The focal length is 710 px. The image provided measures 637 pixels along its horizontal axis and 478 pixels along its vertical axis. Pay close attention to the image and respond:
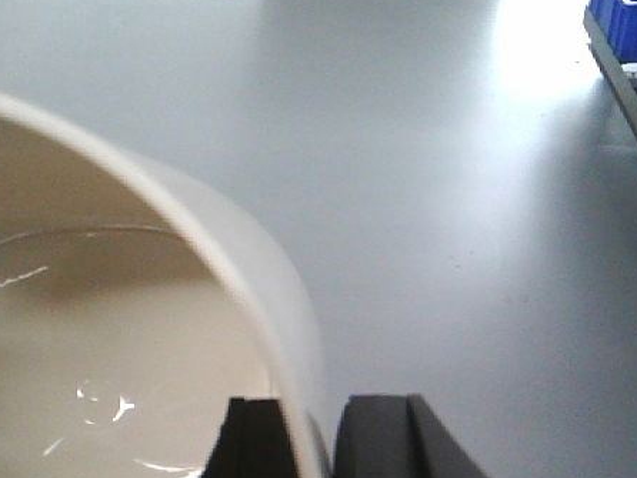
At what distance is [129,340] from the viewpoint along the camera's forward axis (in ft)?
0.513

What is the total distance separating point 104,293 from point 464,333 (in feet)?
4.310

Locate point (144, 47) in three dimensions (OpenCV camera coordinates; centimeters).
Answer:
(-53.9, -59.8, 223.9)

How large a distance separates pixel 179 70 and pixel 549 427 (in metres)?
1.476

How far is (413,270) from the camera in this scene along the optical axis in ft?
5.054

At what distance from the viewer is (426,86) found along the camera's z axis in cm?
211.0

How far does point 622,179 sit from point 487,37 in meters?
0.778

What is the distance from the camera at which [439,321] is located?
4.698 feet

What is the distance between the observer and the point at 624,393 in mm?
1310

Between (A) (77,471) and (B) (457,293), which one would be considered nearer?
(A) (77,471)

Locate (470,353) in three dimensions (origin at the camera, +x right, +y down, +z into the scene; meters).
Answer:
(0.297, 0.223, 1.372)

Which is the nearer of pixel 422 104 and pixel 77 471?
pixel 77 471

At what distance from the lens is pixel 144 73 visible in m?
2.124

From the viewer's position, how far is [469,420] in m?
1.260

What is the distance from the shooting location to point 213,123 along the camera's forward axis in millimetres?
1938

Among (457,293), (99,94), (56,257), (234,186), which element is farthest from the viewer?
(99,94)

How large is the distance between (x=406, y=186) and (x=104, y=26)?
1214 mm

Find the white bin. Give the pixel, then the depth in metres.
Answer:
(56, 323), 0.155 metres
